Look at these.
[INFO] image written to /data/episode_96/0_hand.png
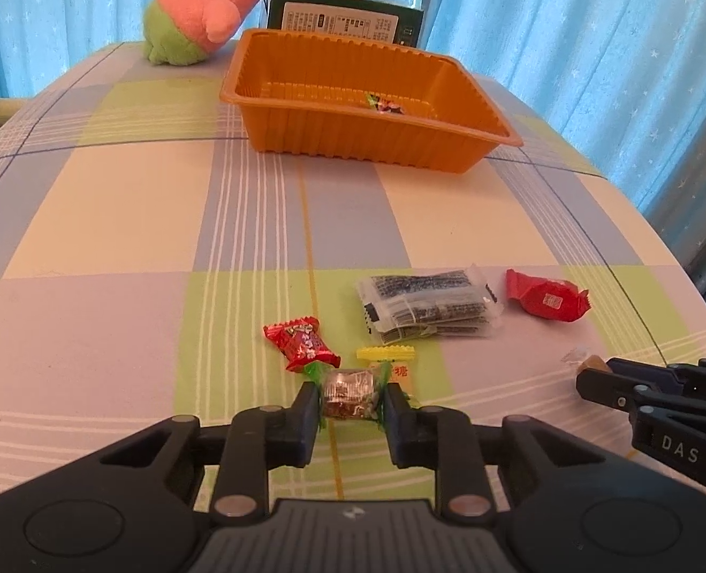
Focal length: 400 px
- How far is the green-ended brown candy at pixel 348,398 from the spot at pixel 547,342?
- Straight line: 17.4 cm.
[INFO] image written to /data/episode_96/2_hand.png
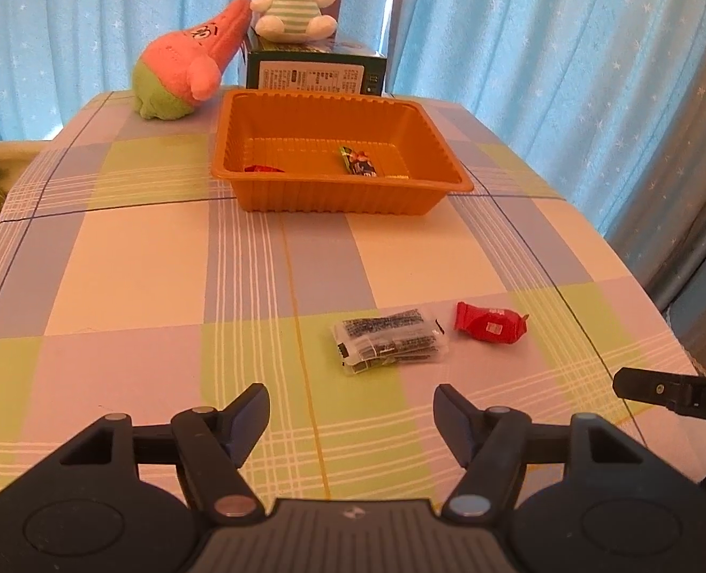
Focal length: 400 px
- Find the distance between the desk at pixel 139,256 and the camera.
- About 34.0 cm from the camera.
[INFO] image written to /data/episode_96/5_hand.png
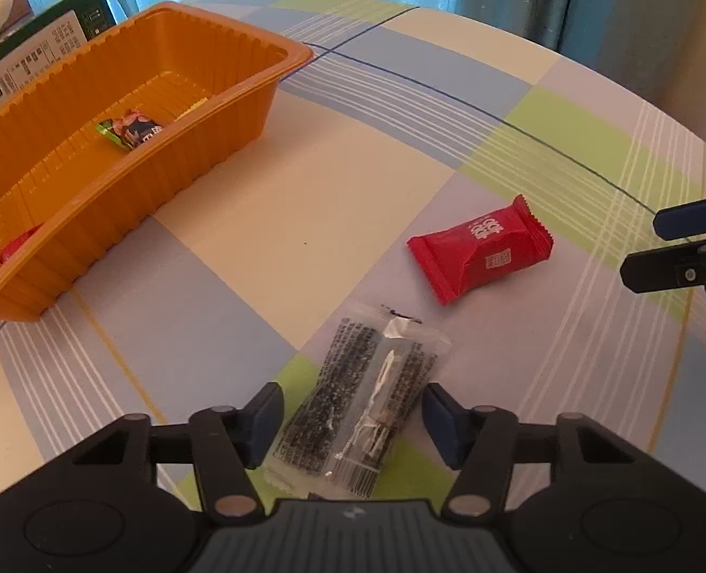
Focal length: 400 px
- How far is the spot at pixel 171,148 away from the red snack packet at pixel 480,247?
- 16.7 cm or so.
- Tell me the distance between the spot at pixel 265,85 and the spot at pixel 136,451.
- About 20.9 cm.
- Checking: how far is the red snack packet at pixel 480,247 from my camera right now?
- Its depth is about 17.3 cm.
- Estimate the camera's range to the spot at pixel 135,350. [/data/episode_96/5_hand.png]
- Around 18.5 cm.
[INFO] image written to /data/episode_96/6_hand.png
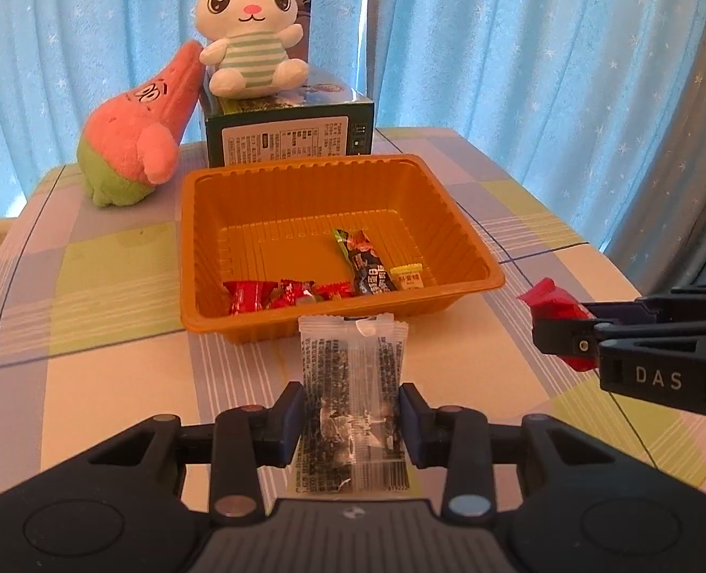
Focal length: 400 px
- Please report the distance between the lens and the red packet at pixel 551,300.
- Depth: 18.8 cm.
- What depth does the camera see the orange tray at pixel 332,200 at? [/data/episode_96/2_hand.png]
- Depth: 40.8 cm.
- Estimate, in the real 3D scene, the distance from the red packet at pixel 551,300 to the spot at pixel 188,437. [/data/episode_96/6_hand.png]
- Just about 17.6 cm.
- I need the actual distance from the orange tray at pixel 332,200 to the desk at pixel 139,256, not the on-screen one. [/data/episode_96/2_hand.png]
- Close to 20.2 cm.
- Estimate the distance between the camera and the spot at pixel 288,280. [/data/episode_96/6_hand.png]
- 38.0 cm.
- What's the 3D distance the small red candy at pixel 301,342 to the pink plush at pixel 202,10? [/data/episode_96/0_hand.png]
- Roughly 48.9 cm in a straight line.
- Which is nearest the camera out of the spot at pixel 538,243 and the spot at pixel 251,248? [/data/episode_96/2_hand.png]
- The spot at pixel 251,248 is closest.
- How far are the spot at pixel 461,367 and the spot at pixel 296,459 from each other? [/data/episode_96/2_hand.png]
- approx 15.3 cm
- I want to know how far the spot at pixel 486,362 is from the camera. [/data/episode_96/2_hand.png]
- 32.3 cm.
